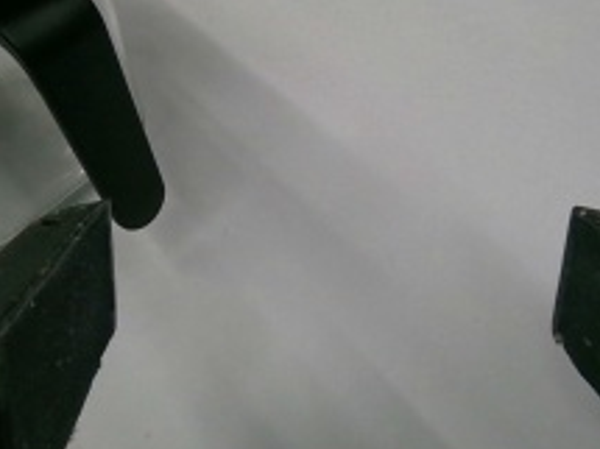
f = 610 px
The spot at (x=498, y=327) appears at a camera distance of 152 mm.
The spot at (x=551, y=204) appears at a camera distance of 174 mm.
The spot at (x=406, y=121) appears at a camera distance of 196 mm.
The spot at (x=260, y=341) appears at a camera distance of 151 mm.
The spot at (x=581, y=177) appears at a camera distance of 180 mm.
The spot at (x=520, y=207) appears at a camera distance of 174 mm.
